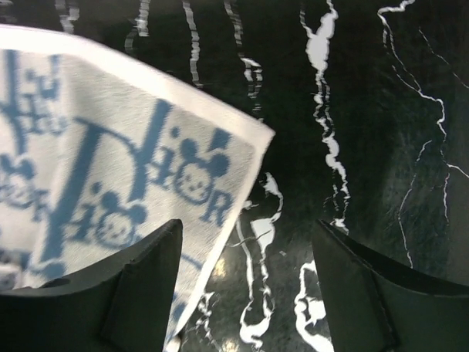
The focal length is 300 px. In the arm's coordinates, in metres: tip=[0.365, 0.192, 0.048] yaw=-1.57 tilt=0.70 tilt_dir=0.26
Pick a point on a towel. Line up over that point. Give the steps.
Towel: pixel (116, 150)
Spot straight below the gripper: (260, 208)
Error right in the image ≈ -0.092 m
Error up in the image ≈ 0.036 m
Image right, in the arm's axes = (cos(yaw), sin(yaw)) = (cos(-1.57), sin(-1.57)) = (0.001, -1.000)
Image up, in the arm's axes = (-sin(yaw), cos(yaw)) = (1.000, 0.001)
Move = error right * image right + error up * image up = -0.092 * (0.001, -1.000) + 0.036 * (1.000, 0.001) = (0.036, 0.092) m
Target = tip + move = (0.365, 0.192) + (0.036, 0.092) = (0.401, 0.284) m
Length of the move = sqrt(0.036^2 + 0.092^2) = 0.099 m
Lined up before the move (within 0.02 m)? 0.099 >= 0.02, so no
